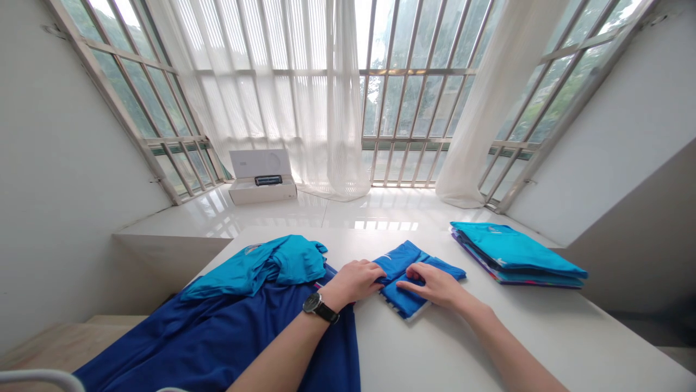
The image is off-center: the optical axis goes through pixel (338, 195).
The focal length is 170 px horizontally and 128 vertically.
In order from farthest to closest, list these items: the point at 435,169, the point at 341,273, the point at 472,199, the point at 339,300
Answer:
the point at 435,169, the point at 472,199, the point at 341,273, the point at 339,300

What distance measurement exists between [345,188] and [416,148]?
56.8 cm

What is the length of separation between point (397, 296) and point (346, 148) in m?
0.94

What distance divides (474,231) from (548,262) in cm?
15.3

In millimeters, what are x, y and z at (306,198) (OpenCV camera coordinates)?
(-264, 37, 1373)

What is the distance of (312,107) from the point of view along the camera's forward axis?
91.3cm

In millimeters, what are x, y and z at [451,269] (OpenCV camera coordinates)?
(285, 249, 424)

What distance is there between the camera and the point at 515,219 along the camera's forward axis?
0.80 m

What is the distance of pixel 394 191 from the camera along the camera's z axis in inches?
49.59

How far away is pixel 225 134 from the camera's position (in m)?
1.07

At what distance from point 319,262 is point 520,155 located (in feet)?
3.50

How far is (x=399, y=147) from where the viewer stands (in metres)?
1.09

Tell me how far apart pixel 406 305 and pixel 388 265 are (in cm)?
11.4

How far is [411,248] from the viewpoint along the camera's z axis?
502 mm

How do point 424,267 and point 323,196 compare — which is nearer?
point 424,267

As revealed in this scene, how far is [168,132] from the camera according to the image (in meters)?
0.99

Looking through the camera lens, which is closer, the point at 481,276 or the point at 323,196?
the point at 481,276

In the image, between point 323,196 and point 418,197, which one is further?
point 418,197

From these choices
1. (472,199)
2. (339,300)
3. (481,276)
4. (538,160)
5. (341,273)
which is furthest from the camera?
(472,199)

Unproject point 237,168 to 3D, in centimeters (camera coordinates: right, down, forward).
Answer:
(-64.4, -22.5, 106.6)

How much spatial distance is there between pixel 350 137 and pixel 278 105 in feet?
1.51

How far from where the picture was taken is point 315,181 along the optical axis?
45.31 inches

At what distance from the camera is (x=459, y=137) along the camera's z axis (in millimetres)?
912
